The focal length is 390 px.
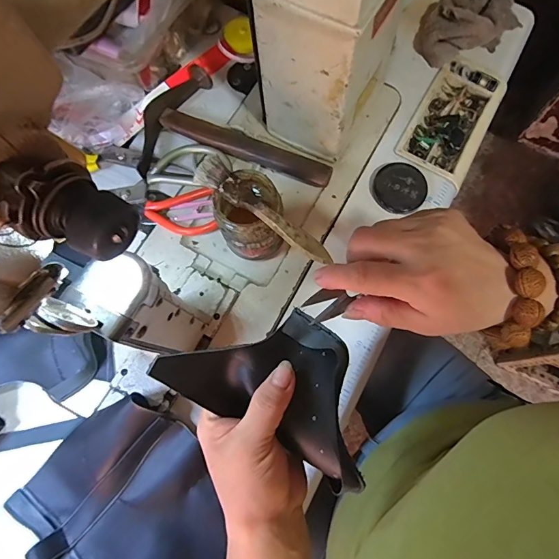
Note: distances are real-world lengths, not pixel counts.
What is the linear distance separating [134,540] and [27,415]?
0.162 m

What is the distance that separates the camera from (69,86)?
453 millimetres

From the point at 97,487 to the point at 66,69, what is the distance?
1.446 feet

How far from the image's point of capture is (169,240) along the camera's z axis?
45.3cm

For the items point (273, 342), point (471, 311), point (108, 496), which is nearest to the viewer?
point (471, 311)

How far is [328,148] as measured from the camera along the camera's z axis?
45.0 cm

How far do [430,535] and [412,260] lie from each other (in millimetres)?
158

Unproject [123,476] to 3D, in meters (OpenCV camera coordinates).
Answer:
(-0.144, 0.184, 0.386)

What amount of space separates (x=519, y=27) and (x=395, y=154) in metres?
0.295

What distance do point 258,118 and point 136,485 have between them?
426mm

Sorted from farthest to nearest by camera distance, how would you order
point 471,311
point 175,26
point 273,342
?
1. point 175,26
2. point 273,342
3. point 471,311

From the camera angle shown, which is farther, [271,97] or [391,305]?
[271,97]

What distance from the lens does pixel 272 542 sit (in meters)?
0.239

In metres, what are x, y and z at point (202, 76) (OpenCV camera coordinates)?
(-0.093, -0.254, 0.481)

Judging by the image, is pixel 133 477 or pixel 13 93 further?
pixel 133 477

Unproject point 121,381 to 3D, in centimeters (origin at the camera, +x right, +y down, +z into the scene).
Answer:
(-15.6, 10.1, 40.9)

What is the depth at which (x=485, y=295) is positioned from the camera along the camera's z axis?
227mm

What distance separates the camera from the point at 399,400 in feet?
1.628

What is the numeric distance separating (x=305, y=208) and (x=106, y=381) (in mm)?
281

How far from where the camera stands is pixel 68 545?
14.62 inches

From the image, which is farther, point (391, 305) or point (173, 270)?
point (173, 270)

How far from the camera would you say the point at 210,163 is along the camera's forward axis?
356mm

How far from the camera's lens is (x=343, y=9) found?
0.274 metres
